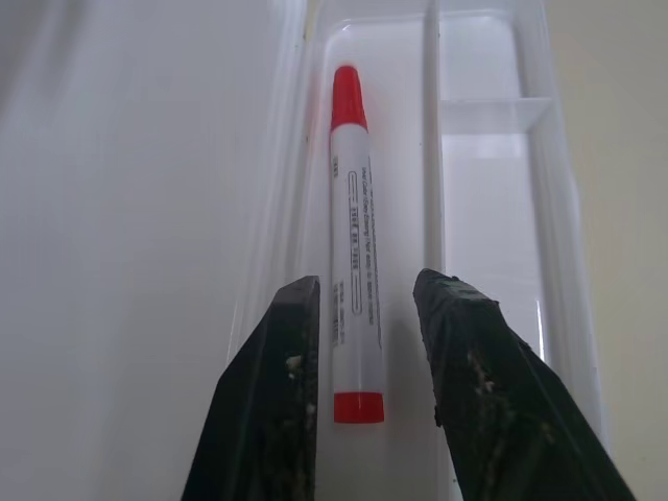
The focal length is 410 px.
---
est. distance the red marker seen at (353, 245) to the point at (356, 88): 6.3 cm
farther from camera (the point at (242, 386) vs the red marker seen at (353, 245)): the red marker seen at (353, 245)
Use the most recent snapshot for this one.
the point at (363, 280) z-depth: 12.4 cm
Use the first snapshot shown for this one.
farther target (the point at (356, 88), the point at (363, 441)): the point at (356, 88)
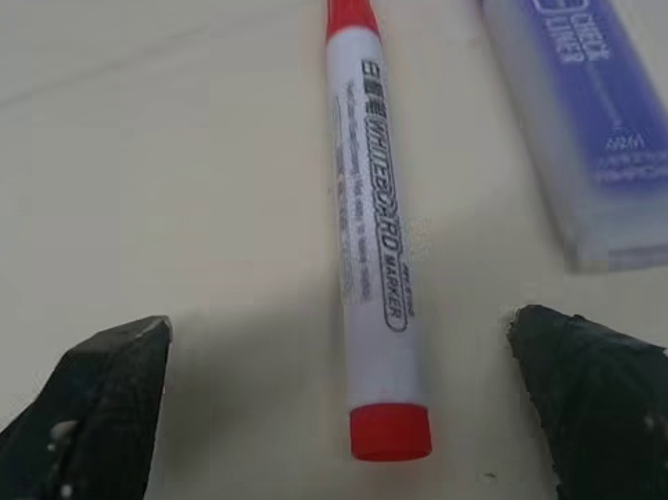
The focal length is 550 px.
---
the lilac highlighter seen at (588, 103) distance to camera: 11.4 cm
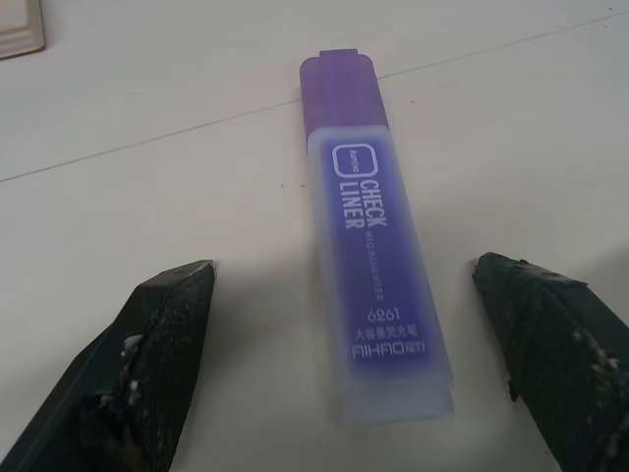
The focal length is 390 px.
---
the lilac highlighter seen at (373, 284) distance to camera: 8.7 cm
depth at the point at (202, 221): 11.2 cm
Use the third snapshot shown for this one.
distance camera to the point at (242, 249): 10.7 cm
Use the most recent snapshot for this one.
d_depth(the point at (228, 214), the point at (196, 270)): 2.2 cm
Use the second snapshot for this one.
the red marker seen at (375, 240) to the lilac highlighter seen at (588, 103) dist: 5.2 cm
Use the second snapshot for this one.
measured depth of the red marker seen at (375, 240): 10.5 cm
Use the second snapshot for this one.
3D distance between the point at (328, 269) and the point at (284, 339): 1.7 cm
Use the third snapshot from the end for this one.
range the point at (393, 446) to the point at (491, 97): 12.2 cm
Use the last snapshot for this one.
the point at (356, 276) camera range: 8.8 cm
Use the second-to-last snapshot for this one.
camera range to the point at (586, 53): 11.9 cm
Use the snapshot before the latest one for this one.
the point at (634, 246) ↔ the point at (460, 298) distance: 3.3 cm
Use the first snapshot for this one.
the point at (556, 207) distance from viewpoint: 13.3 cm
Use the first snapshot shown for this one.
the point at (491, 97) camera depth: 14.9 cm
